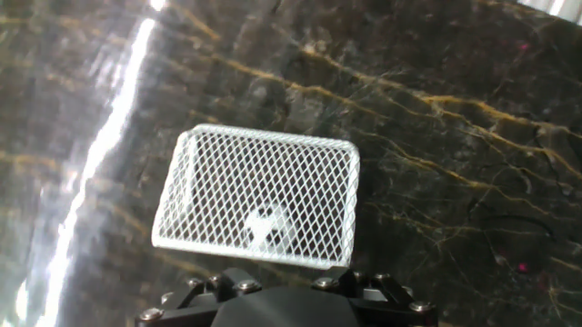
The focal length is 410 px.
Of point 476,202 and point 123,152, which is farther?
point 123,152

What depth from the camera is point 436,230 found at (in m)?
0.272

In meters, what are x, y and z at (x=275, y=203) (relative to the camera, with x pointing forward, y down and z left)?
(0.277, 0.030, 0.013)

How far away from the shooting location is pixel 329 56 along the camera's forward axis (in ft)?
0.871

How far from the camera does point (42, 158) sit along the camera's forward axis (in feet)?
0.967

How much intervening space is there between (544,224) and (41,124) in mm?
346

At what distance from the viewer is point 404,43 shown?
0.260 meters

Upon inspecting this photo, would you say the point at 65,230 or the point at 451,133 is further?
the point at 65,230

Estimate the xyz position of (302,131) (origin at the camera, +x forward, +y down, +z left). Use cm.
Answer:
(27.4, -1.9, -0.6)

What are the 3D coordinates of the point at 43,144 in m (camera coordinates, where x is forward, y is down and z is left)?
(0.293, -0.011, 0.178)

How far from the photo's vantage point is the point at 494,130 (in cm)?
26.1

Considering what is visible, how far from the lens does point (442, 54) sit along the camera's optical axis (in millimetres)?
259

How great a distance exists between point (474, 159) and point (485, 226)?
4.5 cm

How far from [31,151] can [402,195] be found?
0.262 metres

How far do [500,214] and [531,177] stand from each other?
30 millimetres

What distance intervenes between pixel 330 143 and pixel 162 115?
0.116m

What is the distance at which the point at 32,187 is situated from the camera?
11.75 inches

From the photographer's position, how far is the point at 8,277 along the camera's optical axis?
31.0 cm

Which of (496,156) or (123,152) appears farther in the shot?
(123,152)

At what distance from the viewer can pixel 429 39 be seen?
0.259 m

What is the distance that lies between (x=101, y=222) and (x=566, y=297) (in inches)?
12.62
